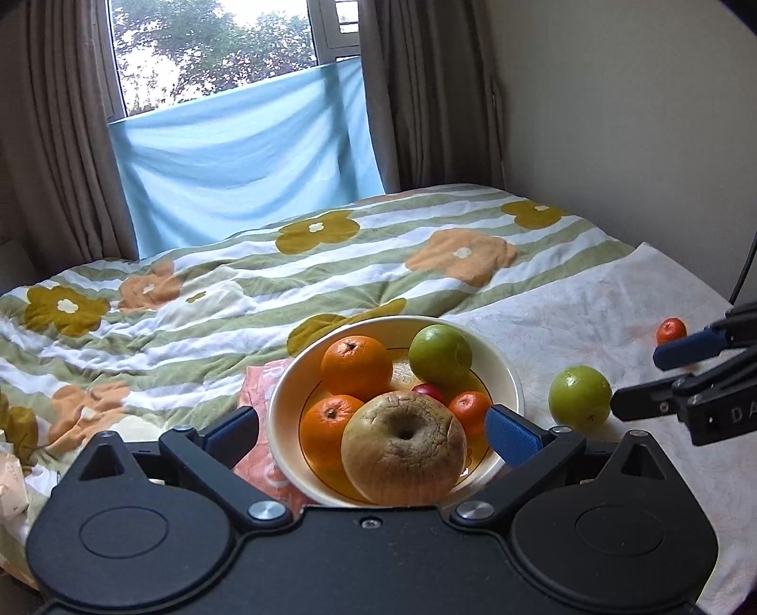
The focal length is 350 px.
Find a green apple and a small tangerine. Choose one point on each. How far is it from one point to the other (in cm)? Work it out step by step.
Green apple: at (440, 355), depth ≈ 27.8 cm
Small tangerine: at (467, 410), depth ≈ 24.5 cm
Gap across the image ≈ 4.0 cm
Depth gap = 27.8 - 24.5 = 3.3 cm
Distance = sqrt(gap across the image^2 + depth gap^2) = sqrt(4.0^2 + 3.3^2) = 5.2 cm
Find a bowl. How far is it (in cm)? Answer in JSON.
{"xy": [284, 401], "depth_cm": 28.7}
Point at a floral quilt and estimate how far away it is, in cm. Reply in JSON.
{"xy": [189, 283], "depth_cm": 94.7}
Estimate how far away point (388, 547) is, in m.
0.053
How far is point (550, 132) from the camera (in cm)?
105.2
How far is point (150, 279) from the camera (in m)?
1.006
